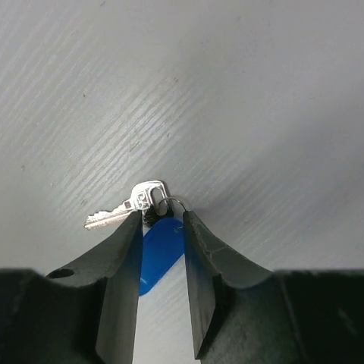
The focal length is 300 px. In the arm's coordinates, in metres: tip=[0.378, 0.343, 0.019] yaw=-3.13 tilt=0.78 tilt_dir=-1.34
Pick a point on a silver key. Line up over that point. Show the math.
Silver key: at (123, 205)
Spot straight below the gripper: (167, 212)
Gap right in the picture ≈ -0.025 m
Gap up in the picture ≈ 0.002 m
Picture right, in the arm's axes = (cos(yaw), sin(yaw)) = (cos(-3.13), sin(-3.13)) = (-1.000, -0.012)
Picture up, in the arm's axes = (-sin(yaw), cos(yaw)) = (0.012, -1.000)
Move = gap right × picture right + gap up × picture up = -0.025 × (-1.000, -0.012) + 0.002 × (0.012, -1.000) = (0.025, -0.002) m
New position = tip + move = (0.378, 0.343) + (0.025, -0.002) = (0.403, 0.341) m
Length of the move = √(0.025² + (-0.002)²) = 0.025 m
Lined up before moving (within 0.02 m)? 0.025 ≥ 0.02, so no
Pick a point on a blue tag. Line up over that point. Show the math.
Blue tag: at (161, 250)
Spot straight below the gripper: (167, 212)
Gap right in the picture ≈ -0.002 m
Gap up in the picture ≈ -0.020 m
Picture right, in the arm's axes = (cos(yaw), sin(yaw)) = (cos(-3.13), sin(-3.13)) = (-1.000, -0.012)
Picture up, in the arm's axes = (-sin(yaw), cos(yaw)) = (0.012, -1.000)
Move = gap right × picture right + gap up × picture up = -0.002 × (-1.000, -0.012) + (-0.020) × (0.012, -1.000) = (0.002, 0.020) m
New position = tip + move = (0.378, 0.343) + (0.002, 0.020) = (0.380, 0.363) m
Length of the move = √(0.002² + 0.020²) = 0.02010 m
Lined up before moving (within 0.02 m)? 0.02010 ≥ 0.02, so no
